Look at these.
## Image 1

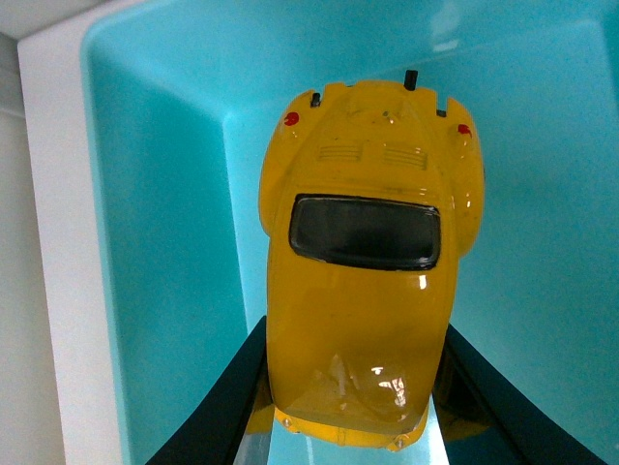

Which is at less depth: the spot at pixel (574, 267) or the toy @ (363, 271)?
toy @ (363, 271)
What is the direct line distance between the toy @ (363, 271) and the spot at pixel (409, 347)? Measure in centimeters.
1.7
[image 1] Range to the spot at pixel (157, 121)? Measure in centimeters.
19.3
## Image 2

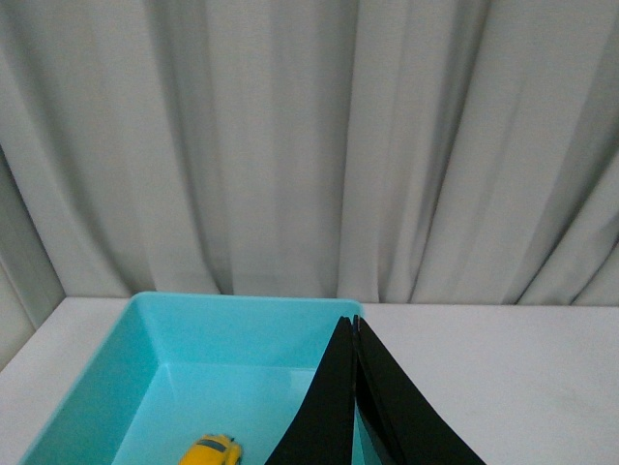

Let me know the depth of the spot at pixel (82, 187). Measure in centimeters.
44.6
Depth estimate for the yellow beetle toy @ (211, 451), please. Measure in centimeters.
32.9
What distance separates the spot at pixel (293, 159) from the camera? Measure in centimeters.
41.5
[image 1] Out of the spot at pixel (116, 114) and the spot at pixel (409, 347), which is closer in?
spot at pixel (409, 347)
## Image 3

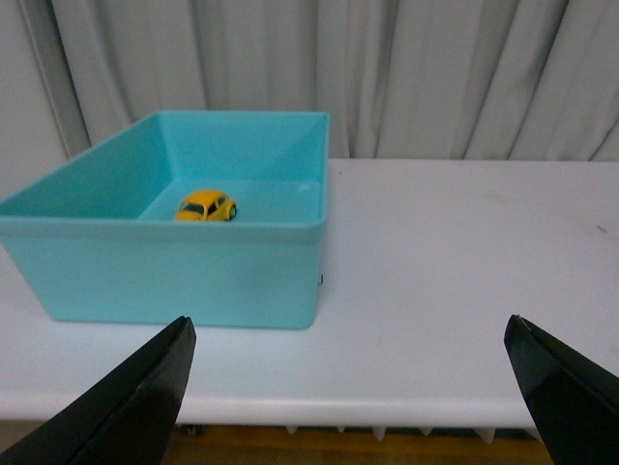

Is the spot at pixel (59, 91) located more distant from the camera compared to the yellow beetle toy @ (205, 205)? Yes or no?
Yes
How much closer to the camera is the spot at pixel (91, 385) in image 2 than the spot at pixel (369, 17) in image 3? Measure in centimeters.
19.6
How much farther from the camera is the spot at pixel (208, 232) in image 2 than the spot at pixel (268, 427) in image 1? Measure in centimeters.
39.3
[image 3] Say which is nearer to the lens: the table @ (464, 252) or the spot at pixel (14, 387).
spot at pixel (14, 387)
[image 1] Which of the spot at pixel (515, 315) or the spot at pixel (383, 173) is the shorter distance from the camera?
spot at pixel (383, 173)
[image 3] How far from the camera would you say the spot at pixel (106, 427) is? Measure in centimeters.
6.4
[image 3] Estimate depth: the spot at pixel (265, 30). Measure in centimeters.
54.3
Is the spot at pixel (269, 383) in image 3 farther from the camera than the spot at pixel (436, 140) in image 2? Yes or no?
No
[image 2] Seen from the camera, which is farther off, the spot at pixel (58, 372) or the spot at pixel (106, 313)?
spot at pixel (106, 313)
